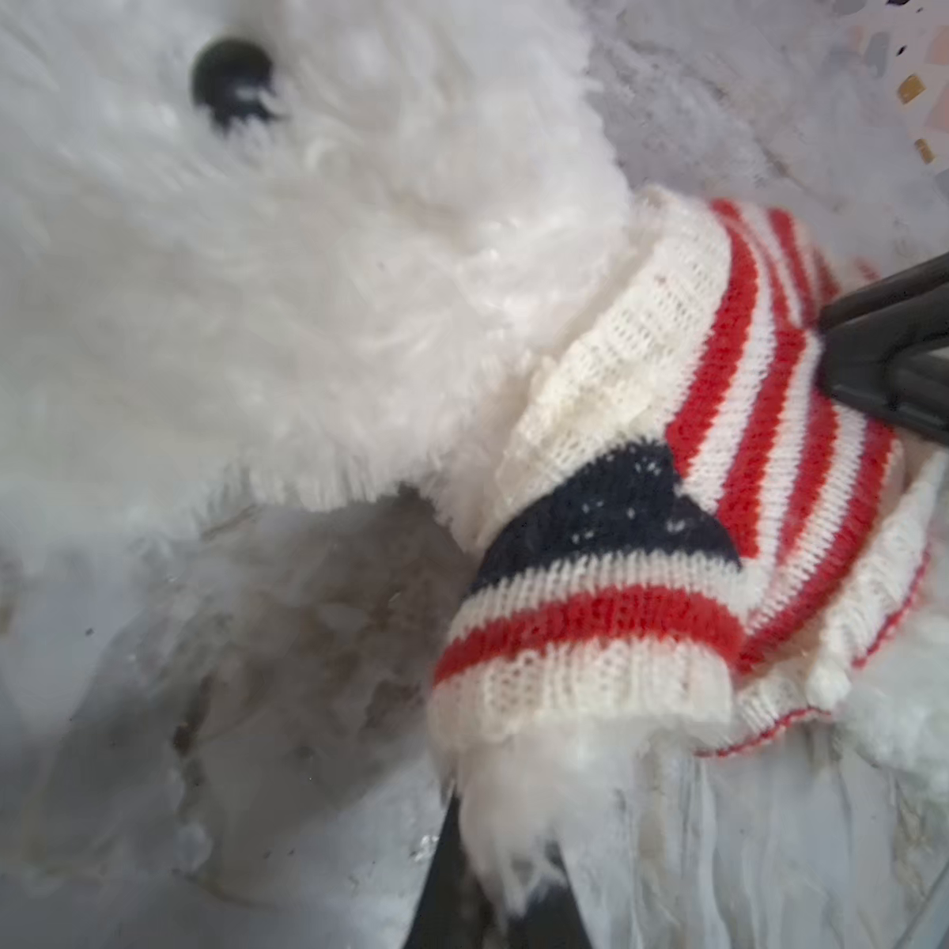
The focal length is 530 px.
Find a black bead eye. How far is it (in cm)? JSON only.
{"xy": [236, 70], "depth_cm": 7.6}
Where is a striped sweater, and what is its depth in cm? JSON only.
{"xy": [705, 525], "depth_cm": 9.6}
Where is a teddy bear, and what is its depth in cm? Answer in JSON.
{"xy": [289, 258], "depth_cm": 8.1}
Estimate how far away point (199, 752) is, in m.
0.117
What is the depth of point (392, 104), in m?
0.079
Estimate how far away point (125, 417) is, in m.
0.089
